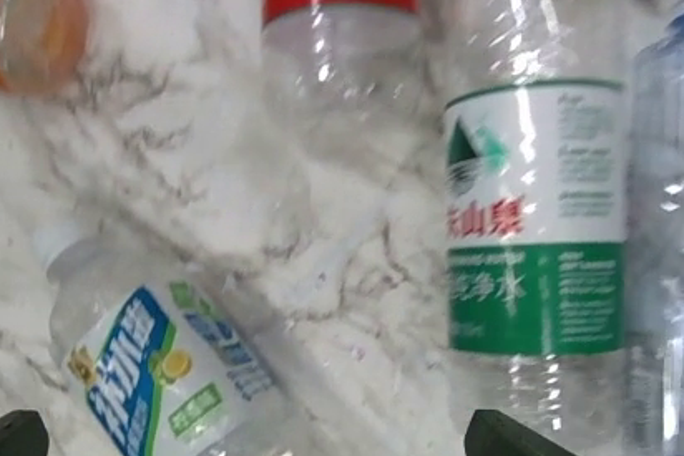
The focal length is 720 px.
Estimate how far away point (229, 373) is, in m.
0.296
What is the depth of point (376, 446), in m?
0.329
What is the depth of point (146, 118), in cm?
35.2
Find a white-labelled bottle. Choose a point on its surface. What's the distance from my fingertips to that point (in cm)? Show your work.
Where the fingertips would meet: pixel (251, 422), depth ≈ 14.9 cm
White-labelled bottle: pixel (173, 385), depth ≈ 28.6 cm
Ahead = object depth - fingertip depth = 28.6 - 14.9 = 13.7 cm
Right of the fingertips ≈ -3.7 cm
Down from the fingertips ≈ 0.2 cm
Distance = √(ahead² + right² + down²) = √(13.7² + (-3.7)² + 0.2²) = 14.2 cm
